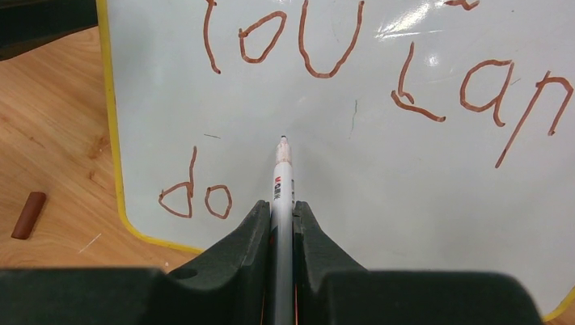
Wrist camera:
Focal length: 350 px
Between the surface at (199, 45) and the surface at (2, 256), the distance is 26 cm.
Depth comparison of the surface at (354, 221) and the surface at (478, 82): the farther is the surface at (354, 221).
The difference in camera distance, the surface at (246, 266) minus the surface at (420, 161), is -13 cm.
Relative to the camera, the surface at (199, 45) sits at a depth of 20 cm.
